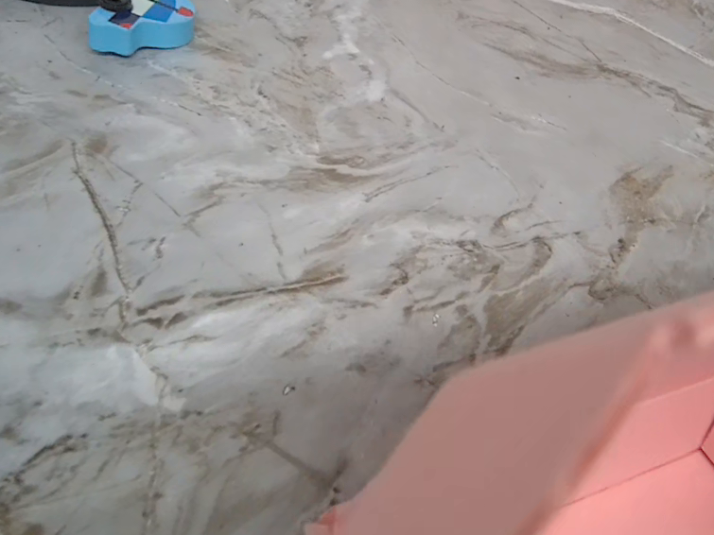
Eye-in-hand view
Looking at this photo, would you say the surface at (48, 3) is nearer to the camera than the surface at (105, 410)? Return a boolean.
false
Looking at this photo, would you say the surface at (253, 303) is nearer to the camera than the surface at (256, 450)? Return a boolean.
false
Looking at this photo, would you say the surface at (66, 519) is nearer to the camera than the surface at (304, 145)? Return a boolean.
true
